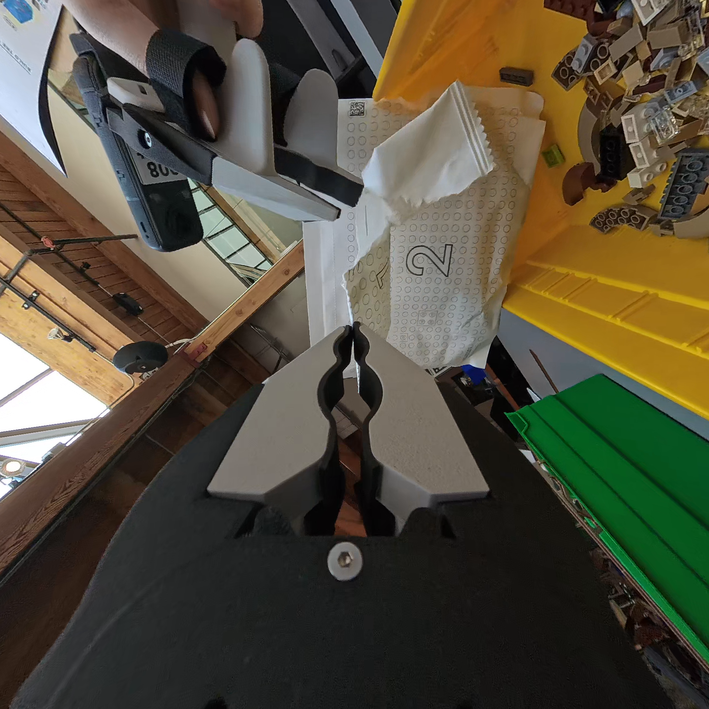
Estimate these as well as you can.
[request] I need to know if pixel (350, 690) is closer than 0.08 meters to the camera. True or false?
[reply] true
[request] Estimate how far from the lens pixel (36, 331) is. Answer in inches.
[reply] Roughly 111.1 inches.
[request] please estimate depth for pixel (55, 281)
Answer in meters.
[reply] Roughly 2.644 meters from the viewpoint.
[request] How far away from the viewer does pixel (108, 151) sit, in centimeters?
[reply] Around 19.8 centimeters.
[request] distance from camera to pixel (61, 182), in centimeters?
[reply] 340.5 centimeters from the camera.
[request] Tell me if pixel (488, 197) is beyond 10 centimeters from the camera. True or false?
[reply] true
